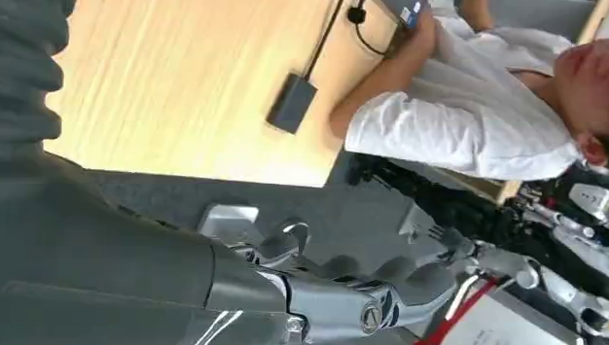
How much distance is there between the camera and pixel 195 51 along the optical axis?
398 millimetres

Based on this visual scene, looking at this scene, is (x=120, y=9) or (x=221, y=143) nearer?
(x=120, y=9)

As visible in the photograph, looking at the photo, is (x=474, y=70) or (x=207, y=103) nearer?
(x=207, y=103)

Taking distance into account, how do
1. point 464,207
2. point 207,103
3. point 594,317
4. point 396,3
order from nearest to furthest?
1. point 207,103
2. point 396,3
3. point 594,317
4. point 464,207

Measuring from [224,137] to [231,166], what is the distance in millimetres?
43

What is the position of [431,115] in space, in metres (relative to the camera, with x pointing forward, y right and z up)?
(0.582, 0.181, 0.082)

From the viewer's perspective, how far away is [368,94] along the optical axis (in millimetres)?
605

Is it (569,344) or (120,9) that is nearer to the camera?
(120,9)

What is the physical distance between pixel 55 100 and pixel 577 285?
175.7cm

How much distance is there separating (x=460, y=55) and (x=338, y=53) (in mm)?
243

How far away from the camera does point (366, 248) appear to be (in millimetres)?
3018

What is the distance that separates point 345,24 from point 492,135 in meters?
0.261

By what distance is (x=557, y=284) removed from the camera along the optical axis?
1.482 metres

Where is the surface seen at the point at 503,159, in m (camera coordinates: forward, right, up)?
(0.599, 0.296, 0.018)

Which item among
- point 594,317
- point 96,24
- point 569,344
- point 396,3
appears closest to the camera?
point 96,24

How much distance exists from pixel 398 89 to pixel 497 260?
4.175 feet

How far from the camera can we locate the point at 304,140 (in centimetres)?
59.1

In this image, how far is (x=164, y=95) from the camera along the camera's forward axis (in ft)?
1.301

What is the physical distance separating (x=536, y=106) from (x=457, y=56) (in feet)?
0.497

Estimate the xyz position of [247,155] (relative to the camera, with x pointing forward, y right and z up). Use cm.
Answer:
(51.8, -6.7, 2.1)

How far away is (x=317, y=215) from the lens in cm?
226.3

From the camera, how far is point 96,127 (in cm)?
36.4

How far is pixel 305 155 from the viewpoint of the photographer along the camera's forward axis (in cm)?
61.2
